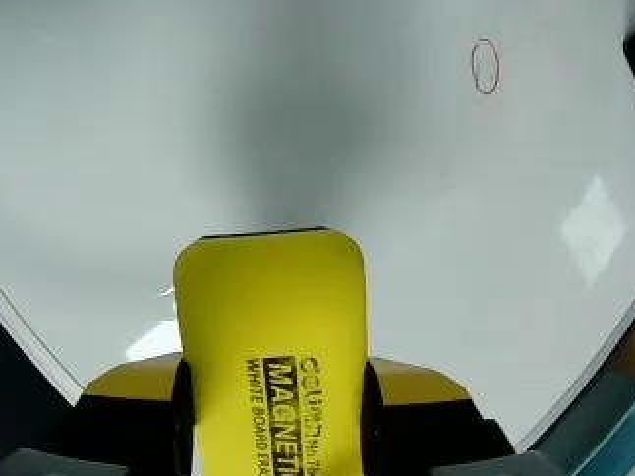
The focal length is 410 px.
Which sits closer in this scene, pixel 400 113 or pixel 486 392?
pixel 400 113

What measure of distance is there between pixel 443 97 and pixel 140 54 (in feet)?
0.625

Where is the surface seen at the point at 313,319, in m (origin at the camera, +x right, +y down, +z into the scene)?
(-0.001, 0.020, 0.098)

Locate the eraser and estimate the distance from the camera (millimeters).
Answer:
[272,380], 97 millimeters

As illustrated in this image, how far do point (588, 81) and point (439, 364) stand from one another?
0.817 feet

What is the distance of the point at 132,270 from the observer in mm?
225

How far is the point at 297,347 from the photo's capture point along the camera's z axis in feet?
0.321

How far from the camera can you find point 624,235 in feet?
0.951

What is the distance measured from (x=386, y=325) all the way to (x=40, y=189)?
23.0 centimetres

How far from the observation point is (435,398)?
3.48 inches

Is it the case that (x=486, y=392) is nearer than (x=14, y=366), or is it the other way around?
(x=14, y=366)

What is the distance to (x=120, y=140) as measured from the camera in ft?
0.708

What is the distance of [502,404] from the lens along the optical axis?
0.927 ft

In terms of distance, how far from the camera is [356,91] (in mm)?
236

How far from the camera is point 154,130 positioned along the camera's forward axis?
218mm

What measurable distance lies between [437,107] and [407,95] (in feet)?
0.070

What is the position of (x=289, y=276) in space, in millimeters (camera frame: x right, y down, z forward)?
(-6, 9, 98)

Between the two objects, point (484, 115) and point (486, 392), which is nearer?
point (484, 115)
